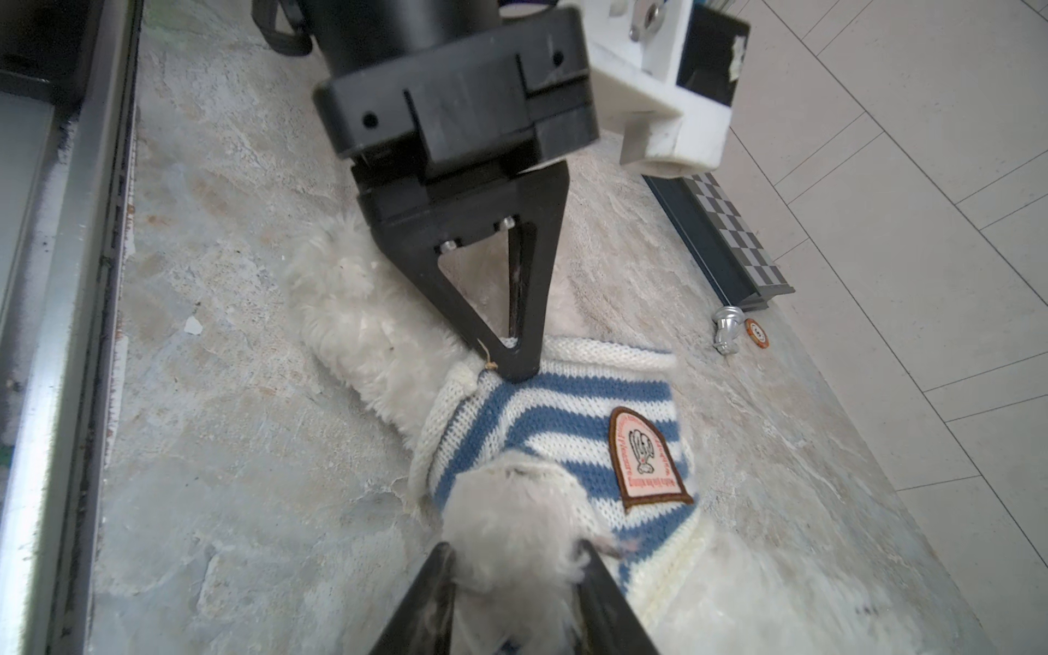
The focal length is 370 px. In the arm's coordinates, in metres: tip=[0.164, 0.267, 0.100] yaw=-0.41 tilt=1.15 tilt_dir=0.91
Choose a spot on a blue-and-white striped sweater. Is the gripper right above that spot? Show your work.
Blue-and-white striped sweater: at (566, 419)
Going straight down, the gripper lands at: (400, 593)
Offset right in the picture: about 0.037 m
Offset up in the picture: about 0.051 m
Picture right, in the arm's axes = (cos(yaw), sin(yaw)) = (cos(-0.41), sin(-0.41)) = (0.917, -0.399)
Picture up, in the arm's axes = (-sin(yaw), cos(yaw)) = (0.399, 0.917)
Move = offset right * picture right + offset up * picture up = 0.037 * (0.917, -0.399) + 0.051 * (0.399, 0.917) = (0.054, 0.032) m
Goal = tip + move = (0.164, 0.267) + (0.054, 0.032) = (0.218, 0.299) m
Distance to move = sqrt(0.054^2 + 0.032^2) = 0.063 m
Lined up (within 0.02 m)? 0.063 >= 0.02, so no
